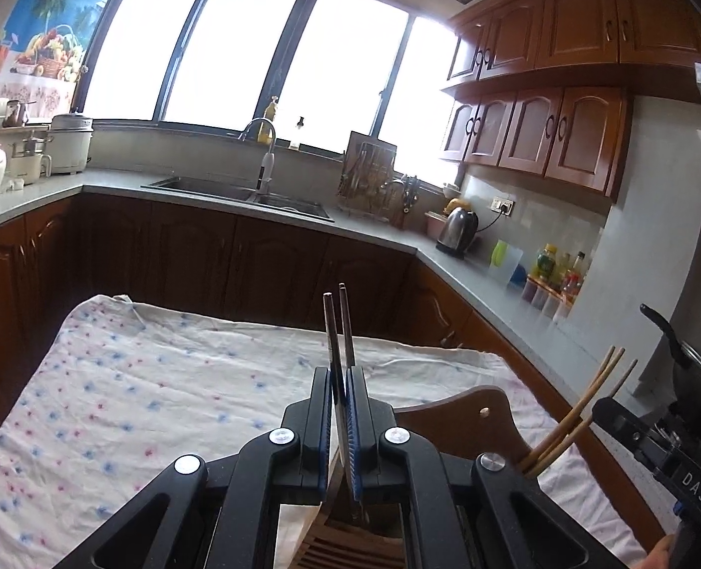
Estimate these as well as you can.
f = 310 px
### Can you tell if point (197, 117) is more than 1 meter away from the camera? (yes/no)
Yes

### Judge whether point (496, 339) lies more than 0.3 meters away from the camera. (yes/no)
Yes

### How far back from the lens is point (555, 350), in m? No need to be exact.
0.6

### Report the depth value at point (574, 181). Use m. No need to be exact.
0.8

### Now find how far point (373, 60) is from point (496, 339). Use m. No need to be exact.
1.7

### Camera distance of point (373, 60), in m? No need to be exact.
1.5

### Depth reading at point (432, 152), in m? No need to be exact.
1.8

